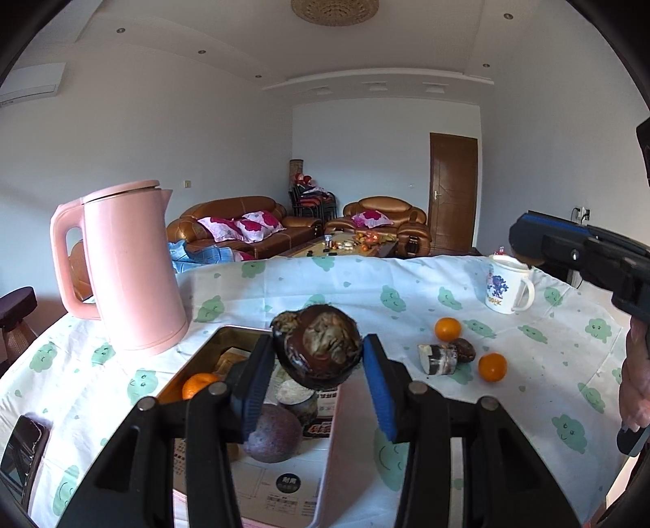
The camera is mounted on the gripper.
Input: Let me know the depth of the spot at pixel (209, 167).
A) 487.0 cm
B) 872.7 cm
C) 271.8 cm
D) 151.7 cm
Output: C
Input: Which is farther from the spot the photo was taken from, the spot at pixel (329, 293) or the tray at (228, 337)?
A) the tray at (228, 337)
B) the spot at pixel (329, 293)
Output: B
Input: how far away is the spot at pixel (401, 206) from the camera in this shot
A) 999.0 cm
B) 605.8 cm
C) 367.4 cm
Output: C
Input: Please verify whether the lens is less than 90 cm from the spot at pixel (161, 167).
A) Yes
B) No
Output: B
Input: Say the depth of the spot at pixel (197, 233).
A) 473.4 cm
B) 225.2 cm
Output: B
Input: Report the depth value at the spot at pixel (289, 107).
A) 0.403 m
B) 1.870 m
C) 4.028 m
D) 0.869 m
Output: C
